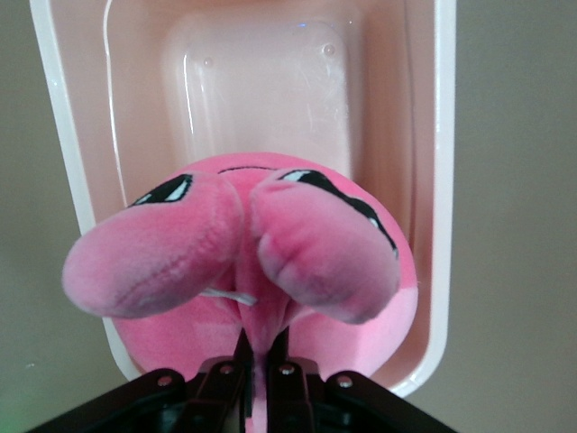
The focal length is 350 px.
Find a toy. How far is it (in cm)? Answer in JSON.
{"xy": [259, 244], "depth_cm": 12.1}
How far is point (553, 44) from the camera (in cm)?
30.7
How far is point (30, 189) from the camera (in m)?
0.37
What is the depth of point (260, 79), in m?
0.33
